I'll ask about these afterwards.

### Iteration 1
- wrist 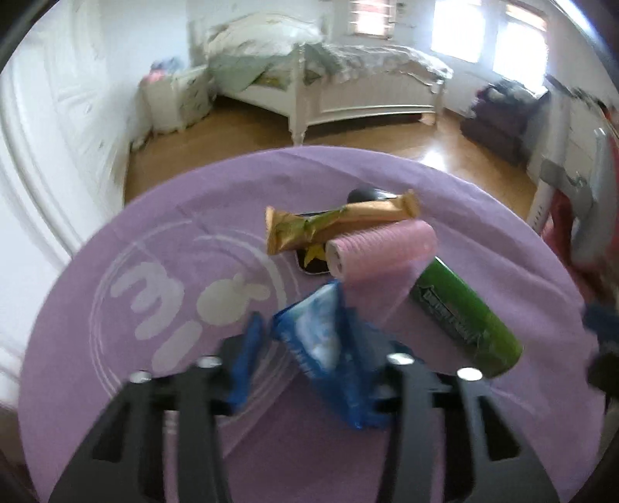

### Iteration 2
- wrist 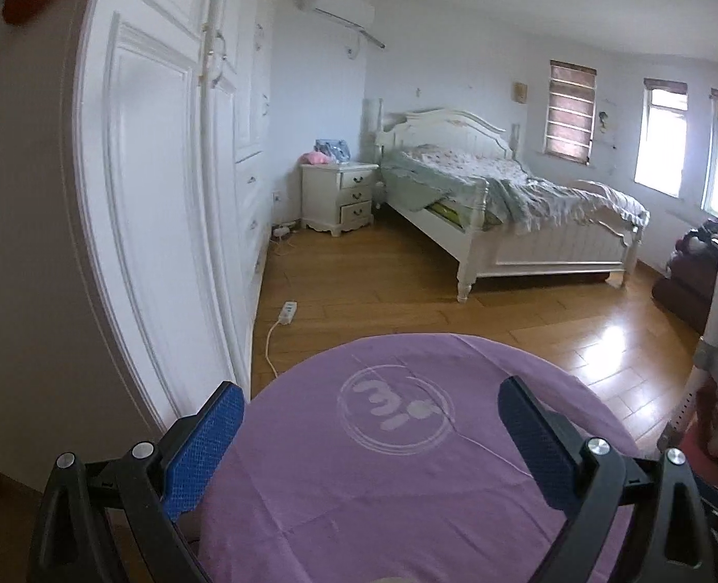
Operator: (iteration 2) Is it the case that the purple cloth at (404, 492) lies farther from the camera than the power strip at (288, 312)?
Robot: no
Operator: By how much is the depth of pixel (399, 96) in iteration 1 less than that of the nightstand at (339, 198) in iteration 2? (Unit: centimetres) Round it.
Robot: 100 cm
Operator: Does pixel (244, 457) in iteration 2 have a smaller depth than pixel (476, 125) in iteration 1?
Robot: yes
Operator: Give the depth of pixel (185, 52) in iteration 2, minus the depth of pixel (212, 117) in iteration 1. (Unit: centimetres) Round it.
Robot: -163 cm
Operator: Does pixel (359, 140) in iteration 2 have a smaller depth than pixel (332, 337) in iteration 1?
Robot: no
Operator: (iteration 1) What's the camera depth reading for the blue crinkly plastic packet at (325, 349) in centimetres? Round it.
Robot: 9 cm
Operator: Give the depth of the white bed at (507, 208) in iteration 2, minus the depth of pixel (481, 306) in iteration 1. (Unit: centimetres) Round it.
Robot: 145 cm
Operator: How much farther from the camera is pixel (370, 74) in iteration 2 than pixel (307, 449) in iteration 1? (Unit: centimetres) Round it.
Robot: 275 cm
